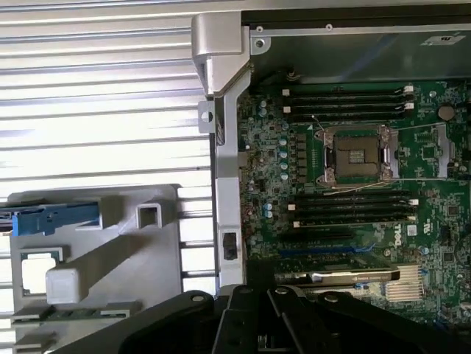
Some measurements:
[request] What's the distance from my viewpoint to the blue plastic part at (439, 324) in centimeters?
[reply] 36.2 centimetres
